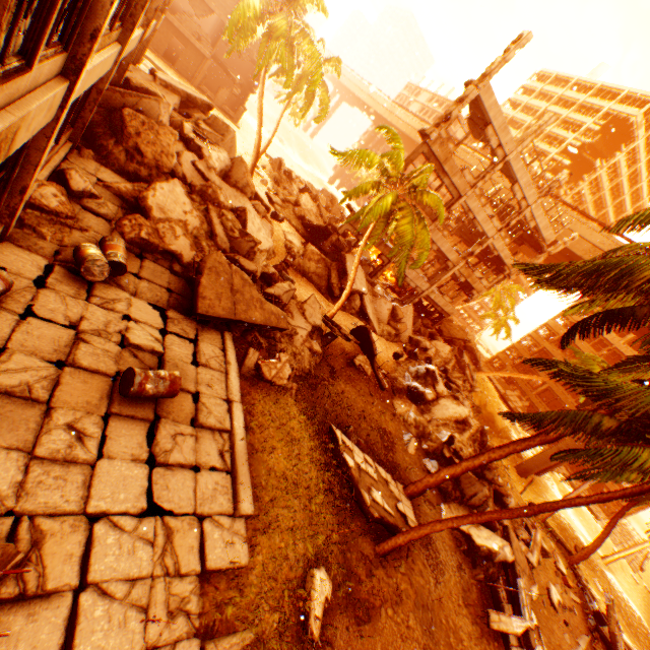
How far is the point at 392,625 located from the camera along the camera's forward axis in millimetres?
8078

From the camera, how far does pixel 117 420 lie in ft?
19.0

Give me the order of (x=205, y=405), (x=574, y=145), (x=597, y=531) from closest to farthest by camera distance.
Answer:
(x=205, y=405)
(x=597, y=531)
(x=574, y=145)

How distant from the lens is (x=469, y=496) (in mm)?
13828

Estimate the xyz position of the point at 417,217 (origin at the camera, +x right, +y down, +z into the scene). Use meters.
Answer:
(4.26, -4.91, 14.88)

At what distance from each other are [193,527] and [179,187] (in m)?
9.93

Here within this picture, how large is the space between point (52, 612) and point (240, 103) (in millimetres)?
44255

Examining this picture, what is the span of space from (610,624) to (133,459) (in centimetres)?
2361

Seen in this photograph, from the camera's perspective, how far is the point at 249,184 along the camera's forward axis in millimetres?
16250

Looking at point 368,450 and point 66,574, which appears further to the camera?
point 368,450

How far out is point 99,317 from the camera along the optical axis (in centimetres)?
683

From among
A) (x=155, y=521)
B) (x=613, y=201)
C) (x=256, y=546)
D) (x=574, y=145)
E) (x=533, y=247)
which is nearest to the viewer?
(x=155, y=521)

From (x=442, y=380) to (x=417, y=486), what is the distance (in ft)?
40.3

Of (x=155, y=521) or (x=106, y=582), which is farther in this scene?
(x=155, y=521)

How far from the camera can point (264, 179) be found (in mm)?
23750

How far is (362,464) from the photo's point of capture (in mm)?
10898

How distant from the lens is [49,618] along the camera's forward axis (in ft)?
12.6

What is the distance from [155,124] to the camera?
11.1 metres

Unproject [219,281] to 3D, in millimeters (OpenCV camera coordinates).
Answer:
(-3065, -1259, 9477)

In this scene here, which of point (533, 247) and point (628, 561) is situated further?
point (628, 561)

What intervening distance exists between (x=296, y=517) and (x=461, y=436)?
12.3m

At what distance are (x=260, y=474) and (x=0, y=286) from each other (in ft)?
19.5

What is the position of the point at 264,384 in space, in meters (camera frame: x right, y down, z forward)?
(-1.81, 1.78, 9.72)
